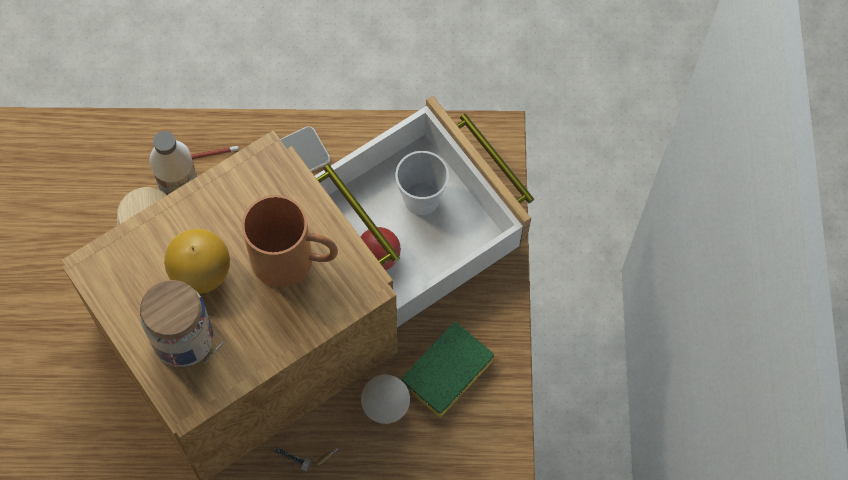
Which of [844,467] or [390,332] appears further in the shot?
[390,332]

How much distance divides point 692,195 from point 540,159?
2.708 ft

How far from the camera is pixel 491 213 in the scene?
2137 millimetres

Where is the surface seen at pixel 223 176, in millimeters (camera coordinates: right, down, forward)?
(-261, -83, 1940)

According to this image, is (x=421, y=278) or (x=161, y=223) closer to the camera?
(x=161, y=223)

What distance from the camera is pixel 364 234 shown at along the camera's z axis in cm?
208.8

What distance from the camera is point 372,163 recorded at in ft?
7.117

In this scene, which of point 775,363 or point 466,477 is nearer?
point 775,363

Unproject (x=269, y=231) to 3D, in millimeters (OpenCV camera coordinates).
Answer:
(-197, -11, 1898)

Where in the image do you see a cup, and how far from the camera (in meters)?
(422, 181), 2.165 meters

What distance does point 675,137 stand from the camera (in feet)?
7.534

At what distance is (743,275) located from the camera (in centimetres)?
182.3

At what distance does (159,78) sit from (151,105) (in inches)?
2.47

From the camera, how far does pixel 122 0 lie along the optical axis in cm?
309.0

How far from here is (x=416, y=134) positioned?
2.184 m

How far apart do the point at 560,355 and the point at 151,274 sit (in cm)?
111.0

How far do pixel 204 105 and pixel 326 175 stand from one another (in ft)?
3.462

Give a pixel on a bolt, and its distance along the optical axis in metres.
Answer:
(303, 462), 2.018 metres

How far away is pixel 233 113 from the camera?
2235 millimetres
